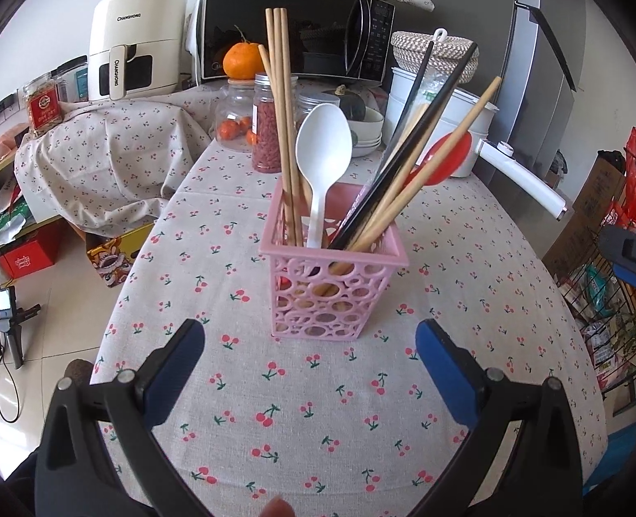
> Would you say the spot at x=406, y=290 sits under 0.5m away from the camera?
yep
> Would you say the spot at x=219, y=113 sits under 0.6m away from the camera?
yep
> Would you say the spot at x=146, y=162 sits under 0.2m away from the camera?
nope
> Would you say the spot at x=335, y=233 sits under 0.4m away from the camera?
yep
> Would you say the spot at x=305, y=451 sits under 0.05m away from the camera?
nope
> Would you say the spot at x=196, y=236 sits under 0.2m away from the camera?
nope
